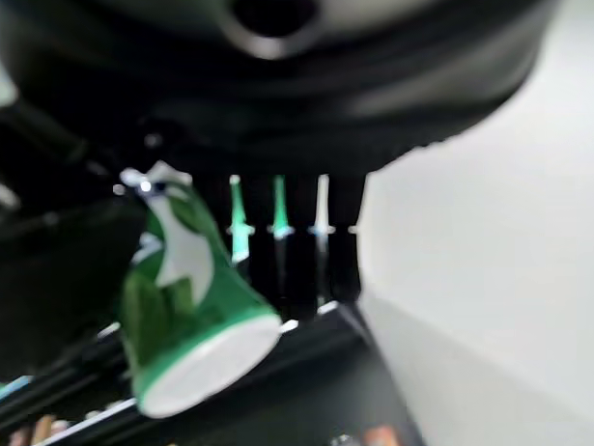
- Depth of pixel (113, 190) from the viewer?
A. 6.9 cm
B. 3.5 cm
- A
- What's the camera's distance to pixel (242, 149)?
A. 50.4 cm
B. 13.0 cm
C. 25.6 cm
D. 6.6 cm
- D
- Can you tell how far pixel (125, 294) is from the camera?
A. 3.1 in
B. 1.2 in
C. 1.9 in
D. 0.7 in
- A
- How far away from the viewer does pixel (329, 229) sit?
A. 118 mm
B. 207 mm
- A
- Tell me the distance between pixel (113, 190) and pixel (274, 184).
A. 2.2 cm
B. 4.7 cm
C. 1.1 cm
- B
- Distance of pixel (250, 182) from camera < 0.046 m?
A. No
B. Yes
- A
